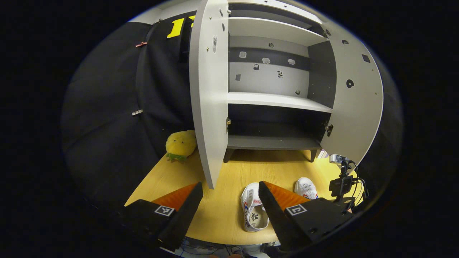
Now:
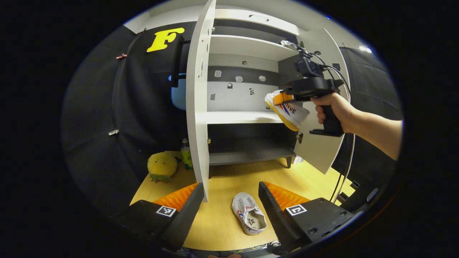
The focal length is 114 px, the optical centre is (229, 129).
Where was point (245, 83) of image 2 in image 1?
[273, 65]
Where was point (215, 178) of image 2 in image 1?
[232, 163]
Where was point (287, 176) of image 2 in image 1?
[308, 171]
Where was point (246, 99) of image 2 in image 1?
[274, 81]
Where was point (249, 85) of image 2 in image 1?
[277, 67]
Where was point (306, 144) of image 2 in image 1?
[335, 137]
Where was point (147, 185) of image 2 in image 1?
[162, 165]
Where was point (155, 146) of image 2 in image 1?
[180, 125]
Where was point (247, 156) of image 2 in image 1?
[269, 142]
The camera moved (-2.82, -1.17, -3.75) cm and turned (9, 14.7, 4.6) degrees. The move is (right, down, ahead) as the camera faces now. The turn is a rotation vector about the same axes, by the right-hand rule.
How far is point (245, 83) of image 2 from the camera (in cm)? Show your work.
Same point in image 1: (273, 65)
Lens distortion: too large to triangulate
Depth ≈ 67.3 cm
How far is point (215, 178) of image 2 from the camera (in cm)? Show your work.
Same point in image 1: (232, 163)
Lens distortion: too large to triangulate
Depth ≈ 50.8 cm
